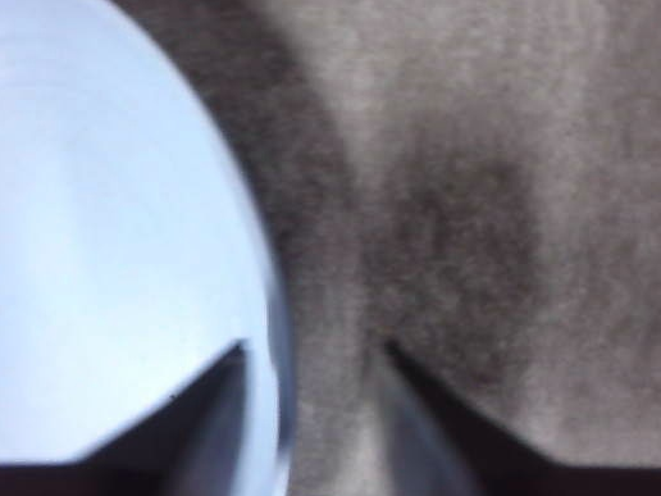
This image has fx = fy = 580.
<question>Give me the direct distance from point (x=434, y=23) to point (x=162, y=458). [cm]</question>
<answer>9.8cm.</answer>
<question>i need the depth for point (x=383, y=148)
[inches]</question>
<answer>5.1in.</answer>
